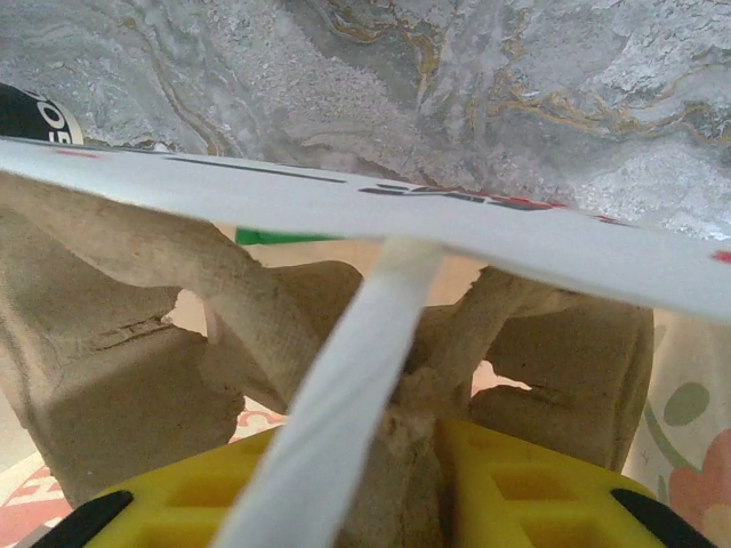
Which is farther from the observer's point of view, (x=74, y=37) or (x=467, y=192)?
(x=74, y=37)

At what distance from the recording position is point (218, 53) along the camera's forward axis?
297 millimetres

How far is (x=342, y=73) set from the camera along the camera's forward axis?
0.926 ft

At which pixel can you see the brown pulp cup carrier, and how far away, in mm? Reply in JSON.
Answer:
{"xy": [137, 344], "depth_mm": 119}

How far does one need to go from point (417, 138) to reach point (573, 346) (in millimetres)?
200

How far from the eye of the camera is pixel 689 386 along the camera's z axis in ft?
0.41

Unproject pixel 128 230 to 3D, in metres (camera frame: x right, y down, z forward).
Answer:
(-0.039, -0.007, 0.072)

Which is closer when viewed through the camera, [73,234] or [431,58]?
[73,234]

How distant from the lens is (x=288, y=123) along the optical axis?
29.7 cm

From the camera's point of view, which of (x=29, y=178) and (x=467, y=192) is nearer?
(x=29, y=178)

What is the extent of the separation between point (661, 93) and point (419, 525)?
10.87 inches

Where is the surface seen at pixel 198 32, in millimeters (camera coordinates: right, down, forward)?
(-113, -163, 297)

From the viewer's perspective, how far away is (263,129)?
0.30 meters

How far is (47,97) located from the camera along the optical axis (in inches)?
13.11

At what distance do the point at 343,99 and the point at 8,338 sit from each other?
9.22 inches

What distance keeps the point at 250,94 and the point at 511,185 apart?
0.18 m

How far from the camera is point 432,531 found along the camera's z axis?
0.222ft

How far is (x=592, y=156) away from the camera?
0.26 m
